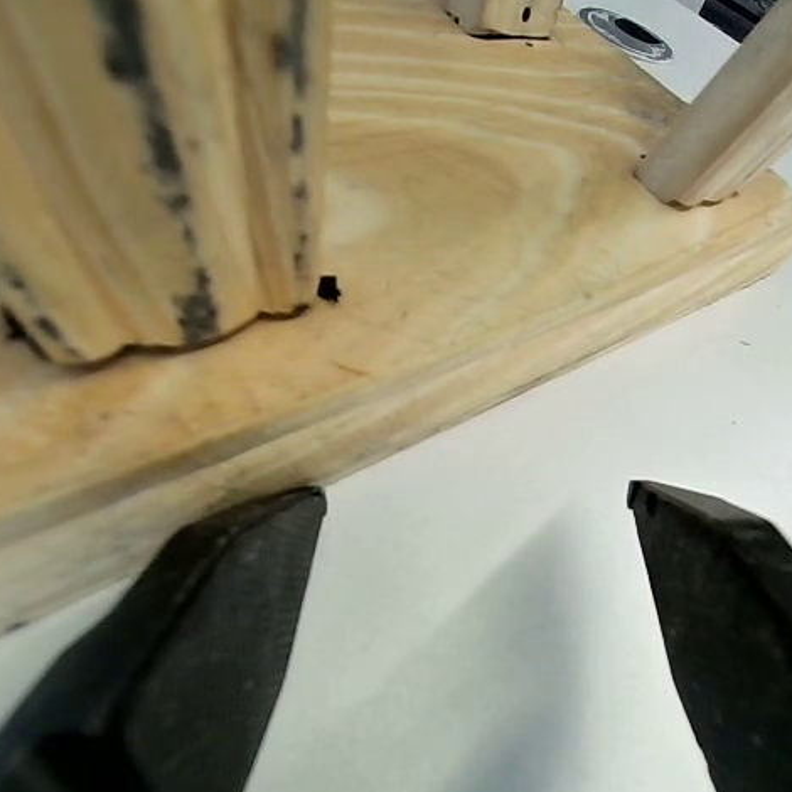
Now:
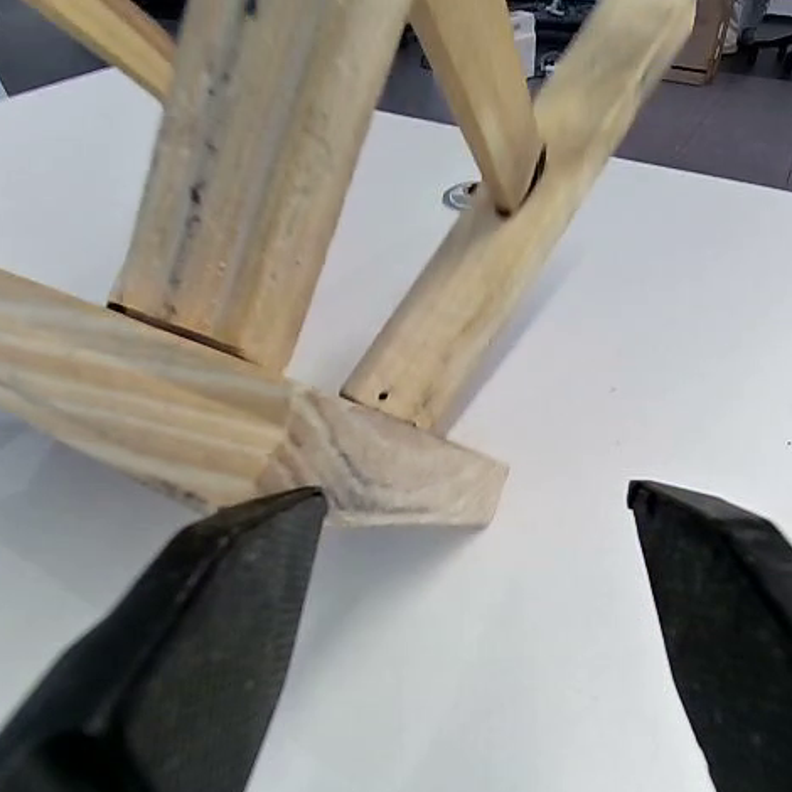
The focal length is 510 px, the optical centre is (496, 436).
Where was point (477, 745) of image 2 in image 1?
out of view
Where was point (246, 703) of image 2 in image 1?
on the gripper
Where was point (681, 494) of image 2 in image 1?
on the gripper
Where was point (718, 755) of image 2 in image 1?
on the gripper
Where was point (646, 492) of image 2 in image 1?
on the gripper
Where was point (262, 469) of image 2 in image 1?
moved
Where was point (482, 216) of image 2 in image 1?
moved
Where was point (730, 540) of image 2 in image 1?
on the gripper
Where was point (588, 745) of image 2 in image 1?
out of view
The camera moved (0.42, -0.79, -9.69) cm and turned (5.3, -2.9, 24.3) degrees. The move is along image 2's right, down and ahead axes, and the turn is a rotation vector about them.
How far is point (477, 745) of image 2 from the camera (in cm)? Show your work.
Match in image 1: out of view, so can't triangulate
Depth ≈ 16.1 cm
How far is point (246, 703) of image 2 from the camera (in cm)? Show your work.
Match in image 1: it moves with the camera, so can't triangulate
Depth ≈ 7.0 cm
